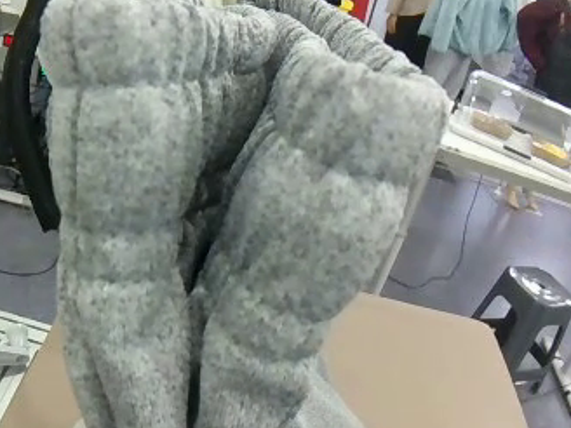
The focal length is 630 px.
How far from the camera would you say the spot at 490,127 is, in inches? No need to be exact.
Roughly 74 inches.

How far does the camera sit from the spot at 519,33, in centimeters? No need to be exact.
Somewhere near 368 centimeters.

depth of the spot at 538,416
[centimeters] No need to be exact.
Around 214 centimeters.

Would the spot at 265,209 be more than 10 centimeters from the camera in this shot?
no

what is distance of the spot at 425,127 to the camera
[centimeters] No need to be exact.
Around 7 centimeters.

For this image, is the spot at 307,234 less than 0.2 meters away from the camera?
yes

